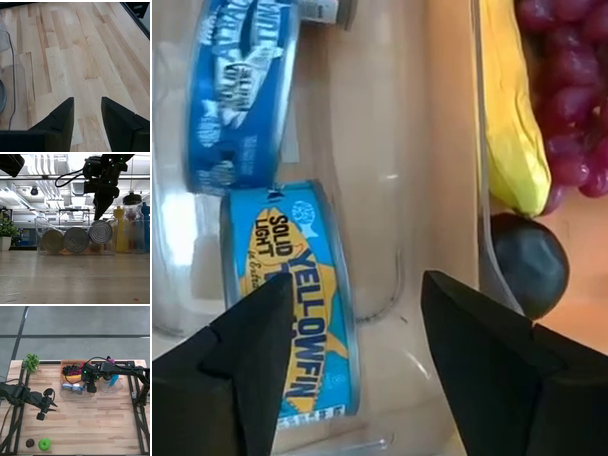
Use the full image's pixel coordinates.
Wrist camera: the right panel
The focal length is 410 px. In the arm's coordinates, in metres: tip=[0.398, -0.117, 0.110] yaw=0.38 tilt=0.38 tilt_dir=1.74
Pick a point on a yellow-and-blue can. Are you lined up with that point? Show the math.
Yellow-and-blue can: at (301, 304)
Where the gripper would land: (327, 263)
Offset right in the image: about -0.017 m
Offset up in the image: about -0.002 m
Image right, in the arm's axes = (cos(yaw), sin(yaw)) = (cos(0.38), sin(0.38)) = (0.929, 0.371)
Image up, in the arm's axes = (-sin(yaw), cos(yaw)) = (-0.371, 0.929)
Move = offset right * image right + offset up * image up = -0.017 * (0.929, 0.371) + (-0.002) * (-0.371, 0.929) = (-0.015, -0.008) m
Target = tip + move = (0.398, -0.117) + (-0.015, -0.008) = (0.383, -0.125) m
Length of the move = sqrt((-0.015)^2 + (-0.008)^2) = 0.017 m
Lined up (within 0.02 m)? 0.017 < 0.02, so yes
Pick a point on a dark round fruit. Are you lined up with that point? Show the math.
Dark round fruit: at (529, 258)
Where the gripper would land: (327, 263)
Offset right in the image: about 0.089 m
Offset up in the image: about 0.005 m
Image right, in the arm's axes = (cos(yaw), sin(yaw)) = (cos(0.38), sin(0.38)) = (0.929, 0.371)
Image up, in the arm's axes = (-sin(yaw), cos(yaw)) = (-0.371, 0.929)
Move = offset right * image right + offset up * image up = 0.089 * (0.929, 0.371) + 0.005 * (-0.371, 0.929) = (0.081, 0.038) m
Target = tip + move = (0.398, -0.117) + (0.081, 0.038) = (0.479, -0.079) m
Length of the move = sqrt(0.081^2 + 0.038^2) = 0.089 m
Lined up (within 0.02 m)? 0.089 >= 0.02, so no
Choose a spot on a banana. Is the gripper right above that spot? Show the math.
Banana: at (512, 114)
Where the gripper would land: (327, 263)
Offset right in the image: about 0.084 m
Offset up in the image: about 0.073 m
Image right, in the arm's axes = (cos(yaw), sin(yaw)) = (cos(0.38), sin(0.38)) = (0.929, 0.371)
Image up, in the arm's axes = (-sin(yaw), cos(yaw)) = (-0.371, 0.929)
Move = offset right * image right + offset up * image up = 0.084 * (0.929, 0.371) + 0.073 * (-0.371, 0.929) = (0.051, 0.099) m
Target = tip + move = (0.398, -0.117) + (0.051, 0.099) = (0.449, -0.018) m
Length of the move = sqrt(0.051^2 + 0.099^2) = 0.111 m
Lined up (within 0.02 m)? 0.111 >= 0.02, so no
